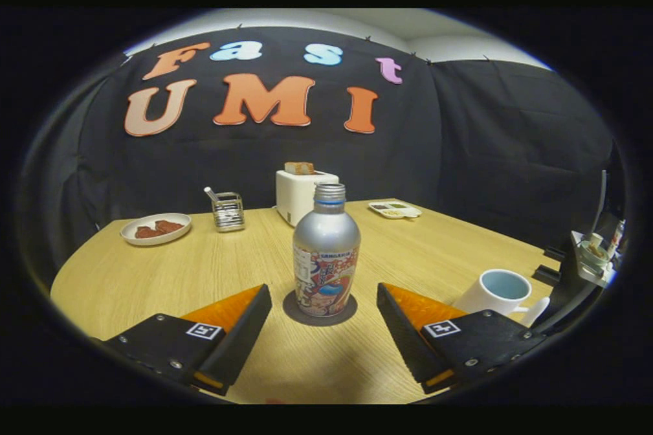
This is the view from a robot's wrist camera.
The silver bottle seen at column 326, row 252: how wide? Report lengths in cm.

I'd put it at 5.7 cm.

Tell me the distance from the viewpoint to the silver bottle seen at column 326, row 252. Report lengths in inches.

Looks like 6.8 in.

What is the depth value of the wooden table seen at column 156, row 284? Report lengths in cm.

Roughly 22.5 cm from the viewpoint.

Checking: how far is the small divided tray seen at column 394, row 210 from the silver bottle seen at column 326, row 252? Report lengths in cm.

46.6 cm or so.

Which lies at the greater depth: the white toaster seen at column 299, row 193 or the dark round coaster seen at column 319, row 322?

My answer is the white toaster.

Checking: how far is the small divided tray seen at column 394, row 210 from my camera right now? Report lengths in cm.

Close to 58.1 cm.

